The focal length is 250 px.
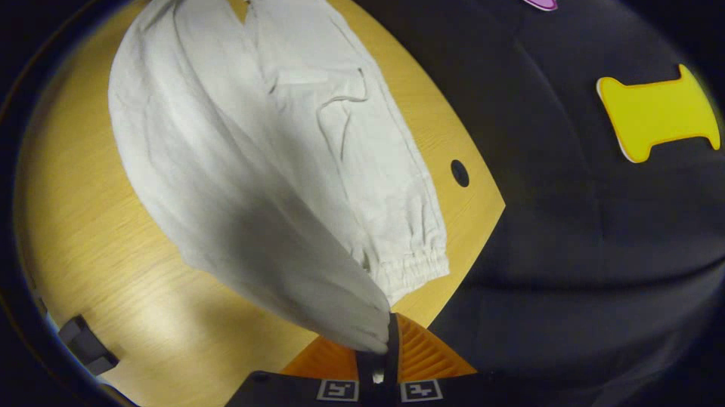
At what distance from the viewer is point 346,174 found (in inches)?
10.32

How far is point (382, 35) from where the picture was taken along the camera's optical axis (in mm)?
456

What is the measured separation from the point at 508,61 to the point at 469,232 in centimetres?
39.6

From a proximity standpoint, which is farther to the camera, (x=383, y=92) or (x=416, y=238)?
(x=383, y=92)

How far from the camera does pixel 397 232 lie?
0.891 ft

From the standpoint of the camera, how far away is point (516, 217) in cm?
51.3

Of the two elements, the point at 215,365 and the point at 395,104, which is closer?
the point at 215,365

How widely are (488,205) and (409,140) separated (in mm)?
257

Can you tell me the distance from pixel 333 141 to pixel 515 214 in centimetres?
49.3

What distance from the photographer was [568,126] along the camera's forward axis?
0.317 meters

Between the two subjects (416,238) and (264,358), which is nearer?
(264,358)

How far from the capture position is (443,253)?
0.299m

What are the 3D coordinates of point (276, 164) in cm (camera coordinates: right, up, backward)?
(-8.2, 4.2, -21.7)

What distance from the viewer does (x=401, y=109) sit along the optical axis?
385 millimetres

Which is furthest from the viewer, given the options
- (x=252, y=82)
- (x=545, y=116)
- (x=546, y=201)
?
(x=546, y=201)

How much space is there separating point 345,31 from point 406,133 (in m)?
0.278

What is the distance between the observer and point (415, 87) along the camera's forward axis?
44.8 centimetres

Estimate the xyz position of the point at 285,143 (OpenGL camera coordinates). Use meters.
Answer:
(-0.079, 0.069, -0.232)

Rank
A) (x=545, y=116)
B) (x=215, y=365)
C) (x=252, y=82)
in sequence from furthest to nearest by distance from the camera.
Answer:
1. (x=545, y=116)
2. (x=252, y=82)
3. (x=215, y=365)

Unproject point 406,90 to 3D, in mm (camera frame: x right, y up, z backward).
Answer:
(82, 251, -420)

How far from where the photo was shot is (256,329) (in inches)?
6.53

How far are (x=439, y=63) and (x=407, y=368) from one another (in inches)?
24.06

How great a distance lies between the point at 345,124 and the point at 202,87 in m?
0.183
